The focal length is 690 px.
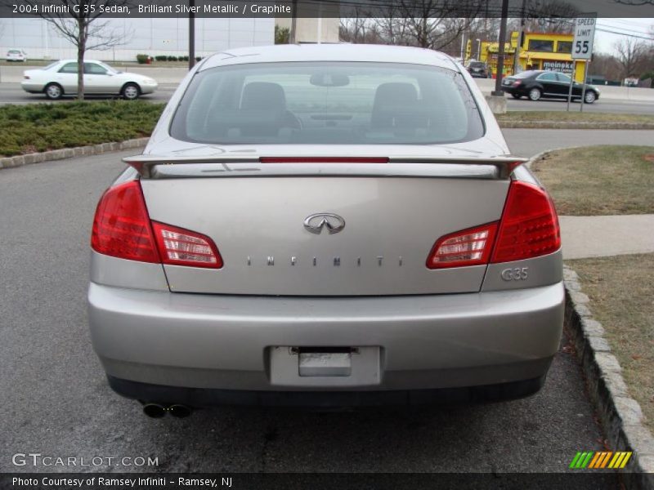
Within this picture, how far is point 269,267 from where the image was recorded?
8.11 feet

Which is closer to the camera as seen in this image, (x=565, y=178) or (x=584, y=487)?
(x=584, y=487)

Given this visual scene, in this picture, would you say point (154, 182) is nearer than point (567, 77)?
Yes

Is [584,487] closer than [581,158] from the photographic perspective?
Yes

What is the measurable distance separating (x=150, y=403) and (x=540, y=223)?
1681 mm

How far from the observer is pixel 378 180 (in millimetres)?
2471

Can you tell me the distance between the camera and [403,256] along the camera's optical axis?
97.7 inches

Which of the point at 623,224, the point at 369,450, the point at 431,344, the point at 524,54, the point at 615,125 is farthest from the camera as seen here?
the point at 524,54

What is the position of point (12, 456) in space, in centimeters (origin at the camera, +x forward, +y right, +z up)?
(291, -133, -90)

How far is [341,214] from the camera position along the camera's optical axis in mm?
2443

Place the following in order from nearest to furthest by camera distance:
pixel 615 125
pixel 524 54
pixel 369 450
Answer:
pixel 369 450 → pixel 615 125 → pixel 524 54

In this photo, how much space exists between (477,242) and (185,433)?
63.7 inches

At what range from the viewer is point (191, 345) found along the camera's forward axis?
8.07 ft

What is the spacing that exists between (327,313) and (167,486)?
1.01 metres

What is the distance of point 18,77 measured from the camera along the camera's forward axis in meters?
34.2

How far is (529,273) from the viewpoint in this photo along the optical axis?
2607mm

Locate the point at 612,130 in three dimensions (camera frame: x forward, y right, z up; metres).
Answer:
(19.55, 8.14, 3.27)

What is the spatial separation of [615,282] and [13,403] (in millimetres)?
3958

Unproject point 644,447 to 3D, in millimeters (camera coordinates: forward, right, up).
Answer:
(2721, 1259, -805)

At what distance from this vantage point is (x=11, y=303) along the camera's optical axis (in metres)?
4.77

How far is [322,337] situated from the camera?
2414mm

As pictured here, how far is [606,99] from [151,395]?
4204 centimetres

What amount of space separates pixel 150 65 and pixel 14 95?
76.2 ft
